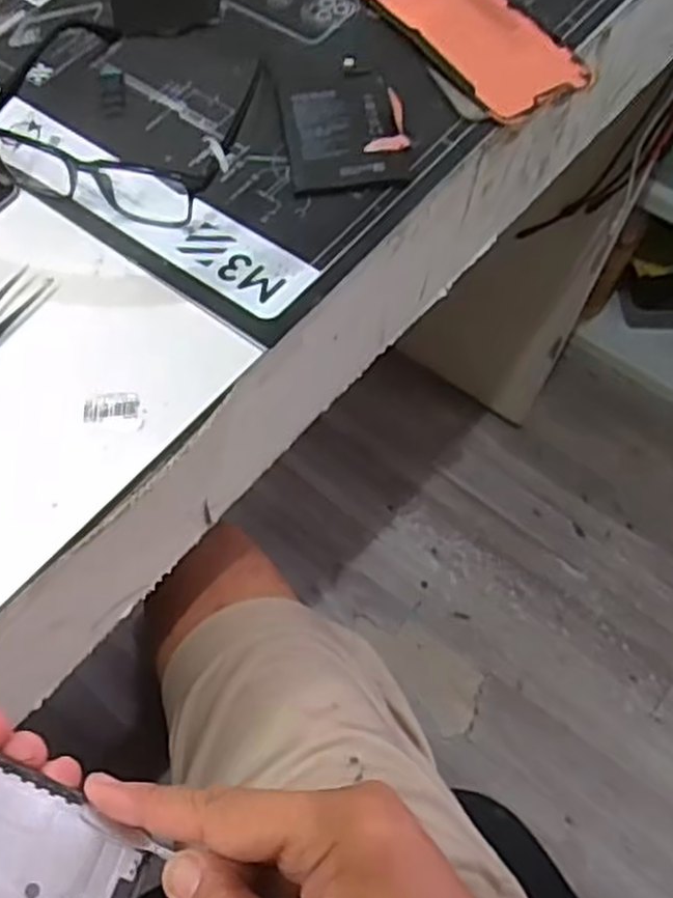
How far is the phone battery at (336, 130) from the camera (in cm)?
45.5
